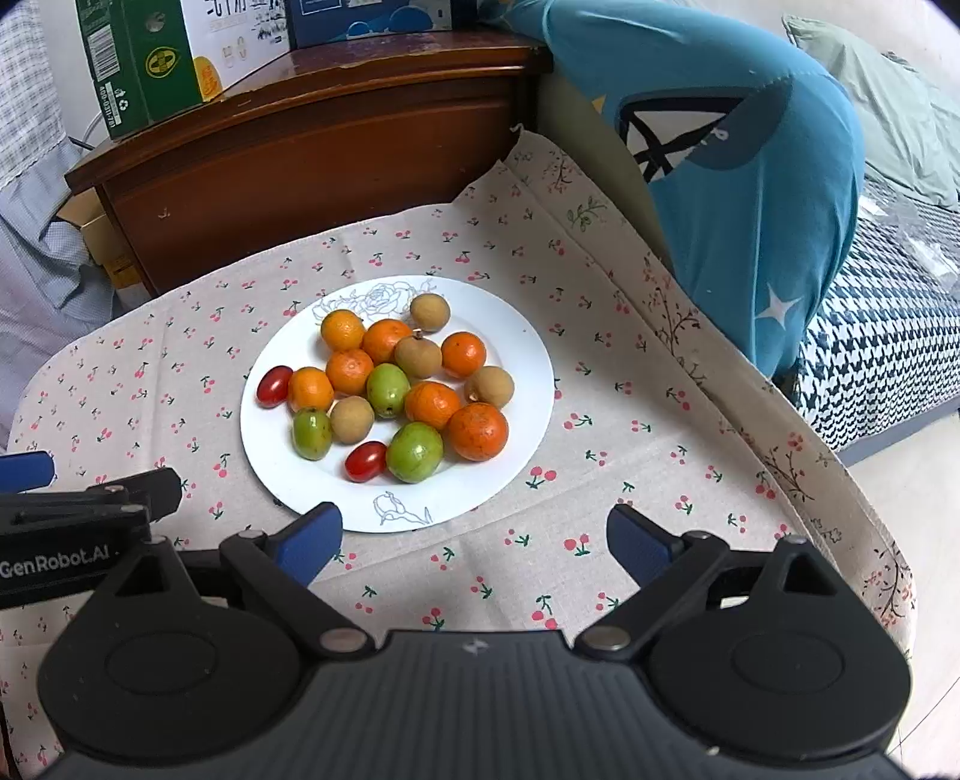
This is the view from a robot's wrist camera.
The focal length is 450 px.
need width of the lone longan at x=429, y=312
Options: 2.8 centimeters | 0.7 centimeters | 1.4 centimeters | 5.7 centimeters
2.8 centimeters
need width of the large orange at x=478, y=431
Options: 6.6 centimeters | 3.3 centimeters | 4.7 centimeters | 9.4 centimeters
3.3 centimeters
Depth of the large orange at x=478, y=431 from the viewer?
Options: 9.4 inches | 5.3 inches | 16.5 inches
9.4 inches
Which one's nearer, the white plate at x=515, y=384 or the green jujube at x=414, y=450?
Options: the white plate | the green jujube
the green jujube
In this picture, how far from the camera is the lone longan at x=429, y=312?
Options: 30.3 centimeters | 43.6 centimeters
30.3 centimeters
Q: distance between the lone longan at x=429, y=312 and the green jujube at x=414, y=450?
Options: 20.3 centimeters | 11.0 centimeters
11.0 centimeters
